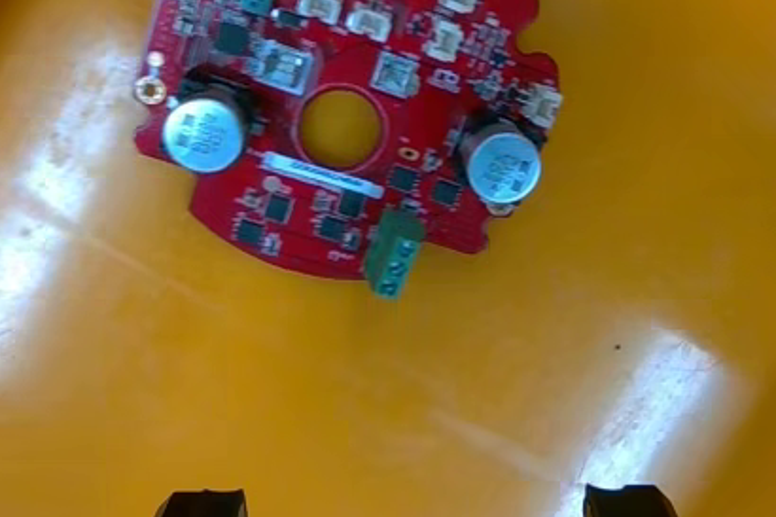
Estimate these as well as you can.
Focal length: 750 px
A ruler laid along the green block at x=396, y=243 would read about 2 cm.
